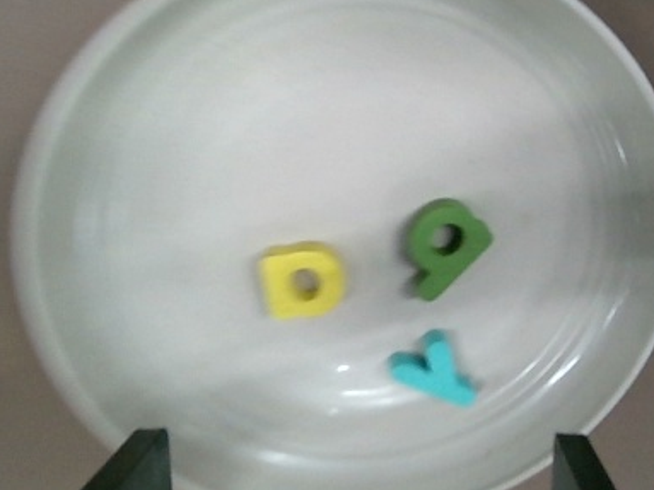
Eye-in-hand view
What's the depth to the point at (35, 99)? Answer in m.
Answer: About 0.209 metres.
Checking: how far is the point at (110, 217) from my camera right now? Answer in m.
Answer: The point at (110, 217) sits about 0.212 metres away.
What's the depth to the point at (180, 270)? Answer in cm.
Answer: Roughly 22.5 centimetres.
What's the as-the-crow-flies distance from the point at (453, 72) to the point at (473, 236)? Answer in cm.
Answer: 5.4 centimetres or so.
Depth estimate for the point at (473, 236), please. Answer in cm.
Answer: 21.6 centimetres.
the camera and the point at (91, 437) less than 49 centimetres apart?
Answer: yes
